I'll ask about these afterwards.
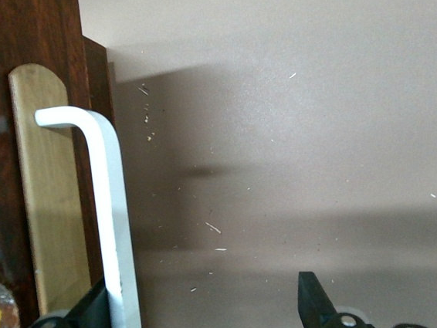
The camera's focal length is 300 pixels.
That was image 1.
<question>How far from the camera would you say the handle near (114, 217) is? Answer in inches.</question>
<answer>5.0 inches</answer>
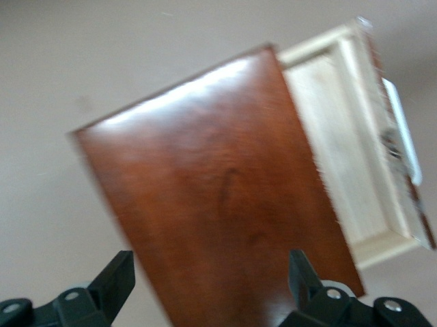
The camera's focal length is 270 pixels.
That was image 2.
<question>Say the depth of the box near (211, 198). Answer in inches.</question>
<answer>12.6 inches</answer>
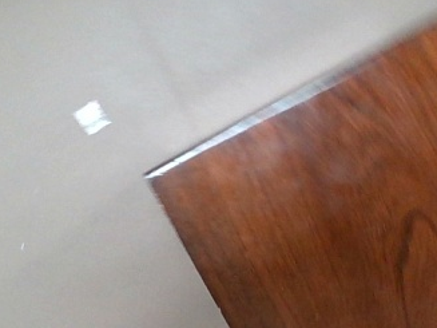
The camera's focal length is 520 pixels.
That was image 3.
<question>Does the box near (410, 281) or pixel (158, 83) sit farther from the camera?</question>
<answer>pixel (158, 83)</answer>
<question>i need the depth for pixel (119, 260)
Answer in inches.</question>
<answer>23.2 inches</answer>
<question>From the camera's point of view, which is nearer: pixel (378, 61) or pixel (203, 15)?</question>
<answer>pixel (378, 61)</answer>
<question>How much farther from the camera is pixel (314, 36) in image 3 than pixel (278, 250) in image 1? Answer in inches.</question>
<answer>12.2 inches</answer>
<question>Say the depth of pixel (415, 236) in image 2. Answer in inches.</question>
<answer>14.9 inches</answer>
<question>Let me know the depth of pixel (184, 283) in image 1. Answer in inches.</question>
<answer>11.2 inches</answer>
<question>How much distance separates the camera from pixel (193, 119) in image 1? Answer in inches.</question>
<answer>10.8 inches</answer>
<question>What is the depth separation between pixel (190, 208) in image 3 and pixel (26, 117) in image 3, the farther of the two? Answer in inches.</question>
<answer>8.2 inches</answer>
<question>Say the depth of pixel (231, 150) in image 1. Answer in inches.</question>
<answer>10.4 inches</answer>
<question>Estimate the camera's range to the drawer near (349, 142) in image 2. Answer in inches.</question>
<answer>15.8 inches</answer>
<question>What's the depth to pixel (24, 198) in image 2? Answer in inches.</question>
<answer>21.1 inches</answer>
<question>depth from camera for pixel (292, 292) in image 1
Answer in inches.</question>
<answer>10.0 inches</answer>
